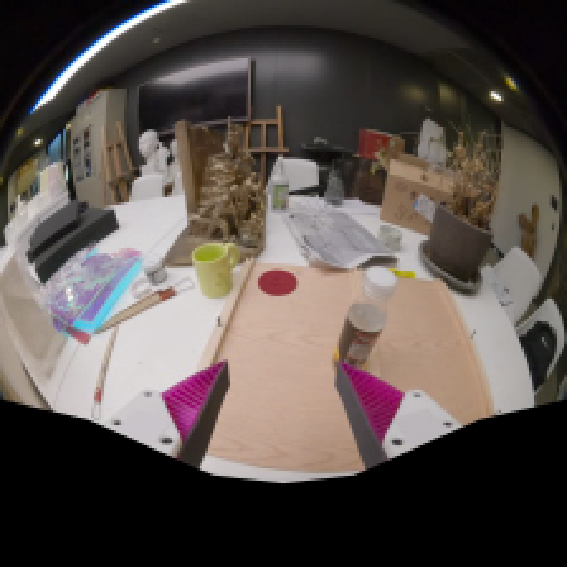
> What distance separates the small tree-like ornament seen at (231,183) from the camera? Roughly is fine.
0.59 metres
> What distance separates the yellow-green mug seen at (218,264) from the camera? Roughly is fine.
0.45 metres
> What distance separates the dark red round coaster seen at (279,282) from the camera? Roughly is fine.
0.54 metres
